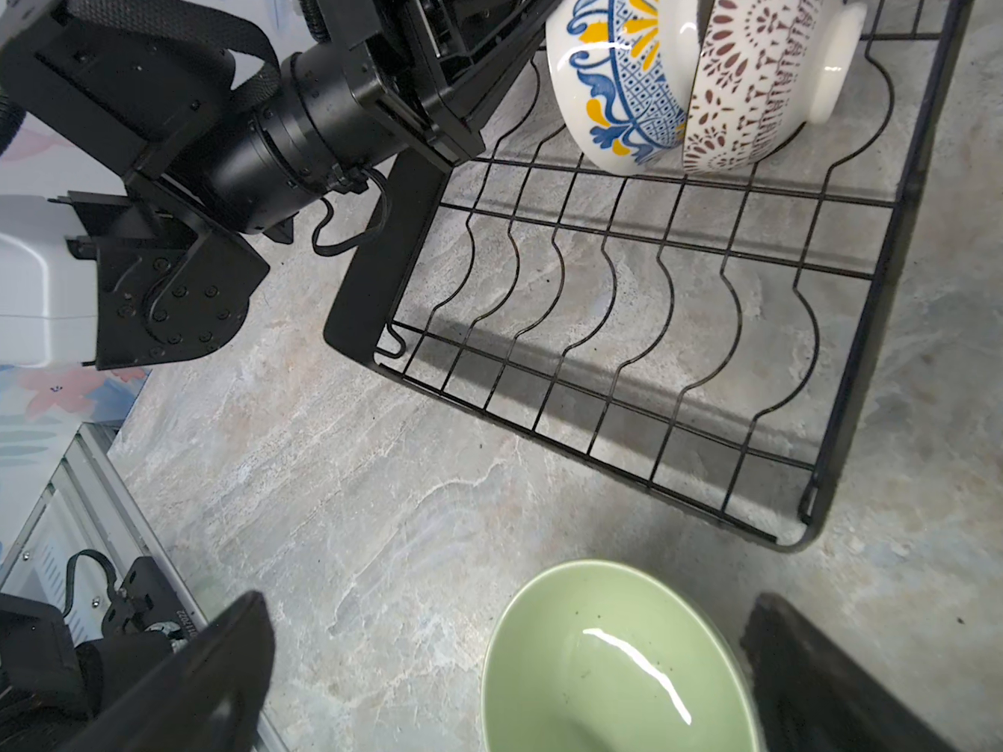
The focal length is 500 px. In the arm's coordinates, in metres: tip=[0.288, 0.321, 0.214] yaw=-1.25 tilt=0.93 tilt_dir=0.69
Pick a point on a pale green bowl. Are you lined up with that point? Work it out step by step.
Pale green bowl: at (606, 686)
Where the gripper would land, going straight down: (685, 577)
Gap right in the picture ≈ -0.046 m
Gap up in the picture ≈ -0.050 m
Picture right, in the arm's axes = (cos(yaw), sin(yaw)) = (cos(-1.25), sin(-1.25)) = (0.315, -0.949)
Picture up, in the arm's axes = (-sin(yaw), cos(yaw)) = (0.949, 0.315)
Move = gap right · picture right + gap up · picture up = -0.046 · (0.315, -0.949) + (-0.050) · (0.949, 0.315) = (-0.062, 0.028) m
New position = tip + move = (0.288, 0.321) + (-0.062, 0.028) = (0.226, 0.349) m
Distance to move = √((-0.062)² + 0.028²) = 0.068 m
Lined up (within 0.02 m)? 0.068 ≥ 0.02, so no
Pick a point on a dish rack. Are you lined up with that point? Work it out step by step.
Dish rack: at (373, 267)
Where the gripper would land, going straight down: (685, 577)
Gap right in the picture ≈ -0.190 m
Gap up in the picture ≈ 0.190 m
Picture right, in the arm's axes = (cos(yaw), sin(yaw)) = (cos(-1.25), sin(-1.25)) = (0.315, -0.949)
Picture up, in the arm's axes = (-sin(yaw), cos(yaw)) = (0.949, 0.315)
Move = gap right · picture right + gap up · picture up = -0.190 · (0.315, -0.949) + 0.190 · (0.949, 0.315) = (0.120, 0.240) m
New position = tip + move = (0.288, 0.321) + (0.120, 0.240) = (0.408, 0.561) m
Distance to move = √(0.120² + 0.240²) = 0.268 m
Lined up (within 0.02 m)? 0.268 ≥ 0.02, so no
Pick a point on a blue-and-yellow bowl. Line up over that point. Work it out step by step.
Blue-and-yellow bowl: at (620, 42)
Where the gripper would land, going straight down: (685, 577)
Gap right in the picture ≈ 0.016 m (measured parallel to the ground, though from here the point appears left of the landing spot)
Gap up in the picture ≈ 0.209 m
Picture right, in the arm's axes = (cos(yaw), sin(yaw)) = (cos(-1.25), sin(-1.25)) = (0.315, -0.949)
Picture up, in the arm's axes = (-sin(yaw), cos(yaw)) = (0.949, 0.315)
Move = gap right · picture right + gap up · picture up = 0.016 · (0.315, -0.949) + 0.209 · (0.949, 0.315) = (0.203, 0.051) m
New position = tip + move = (0.288, 0.321) + (0.203, 0.051) = (0.491, 0.372) m
Distance to move = √(0.203² + 0.051²) = 0.209 m
Lined up to begin with (within 0.02 m)? 0.209 ≥ 0.02, so no
